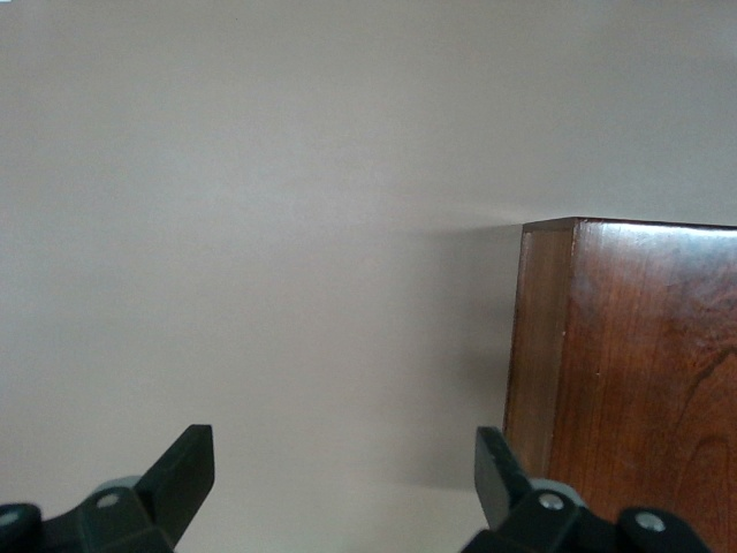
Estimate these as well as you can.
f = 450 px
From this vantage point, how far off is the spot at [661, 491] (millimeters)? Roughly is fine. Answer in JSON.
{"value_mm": 441}
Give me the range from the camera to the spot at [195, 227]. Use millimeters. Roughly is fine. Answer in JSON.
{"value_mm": 680}
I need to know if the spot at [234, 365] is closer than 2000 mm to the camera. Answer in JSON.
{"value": true}
